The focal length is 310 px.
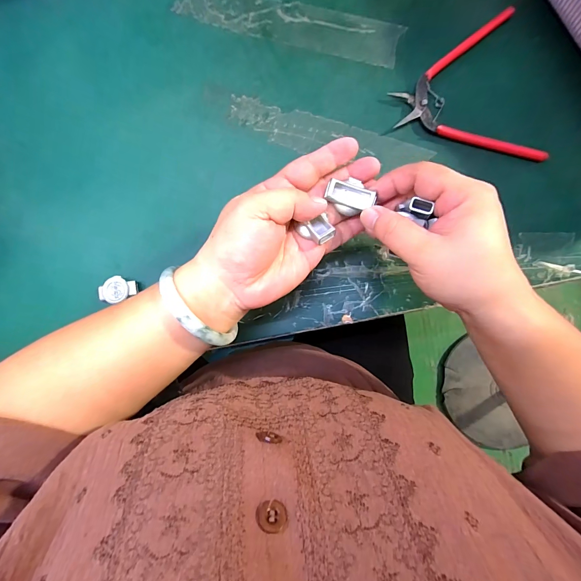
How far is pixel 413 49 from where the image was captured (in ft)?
0.99

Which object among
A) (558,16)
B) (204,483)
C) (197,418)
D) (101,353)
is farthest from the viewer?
(558,16)

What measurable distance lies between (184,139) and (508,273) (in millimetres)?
307

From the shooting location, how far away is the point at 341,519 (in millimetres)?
139

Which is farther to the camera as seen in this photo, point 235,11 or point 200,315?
point 235,11

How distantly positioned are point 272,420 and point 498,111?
349 millimetres

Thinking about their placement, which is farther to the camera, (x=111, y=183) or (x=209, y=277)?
(x=111, y=183)

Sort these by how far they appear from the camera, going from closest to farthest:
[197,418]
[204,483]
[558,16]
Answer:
[204,483] < [197,418] < [558,16]

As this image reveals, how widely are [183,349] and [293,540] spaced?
13.1cm

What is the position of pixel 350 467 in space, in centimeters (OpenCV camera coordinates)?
(3.1, 9.2, 16.0)

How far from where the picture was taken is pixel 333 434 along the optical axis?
0.18m

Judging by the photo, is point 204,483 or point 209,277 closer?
point 204,483

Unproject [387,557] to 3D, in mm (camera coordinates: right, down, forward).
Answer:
(41, 113, 129)

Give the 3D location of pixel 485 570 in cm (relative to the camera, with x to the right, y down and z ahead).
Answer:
(8.0, 11.5, 12.5)

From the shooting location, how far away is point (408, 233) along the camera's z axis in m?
0.20

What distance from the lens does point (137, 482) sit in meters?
0.14

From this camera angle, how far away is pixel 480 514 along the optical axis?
0.14 m

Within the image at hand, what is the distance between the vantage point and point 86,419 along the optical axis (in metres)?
0.20

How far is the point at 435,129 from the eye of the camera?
0.29 meters

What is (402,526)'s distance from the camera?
0.14 m

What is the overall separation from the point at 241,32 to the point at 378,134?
0.17m

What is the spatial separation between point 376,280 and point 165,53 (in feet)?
1.05

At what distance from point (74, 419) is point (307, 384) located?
15.1 cm
